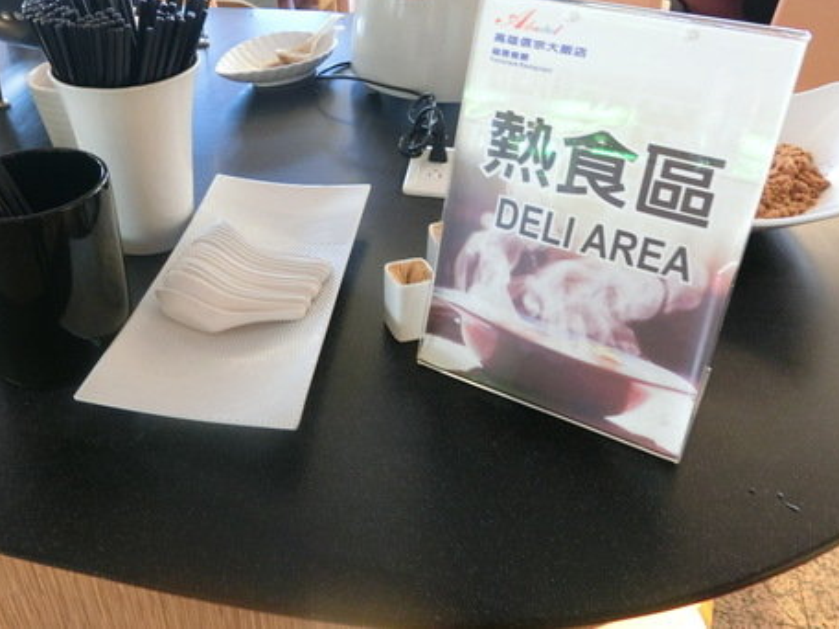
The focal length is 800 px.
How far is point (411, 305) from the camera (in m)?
0.678
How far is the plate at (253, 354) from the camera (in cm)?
76.4
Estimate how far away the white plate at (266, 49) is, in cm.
124.5
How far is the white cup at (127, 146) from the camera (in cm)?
81.9
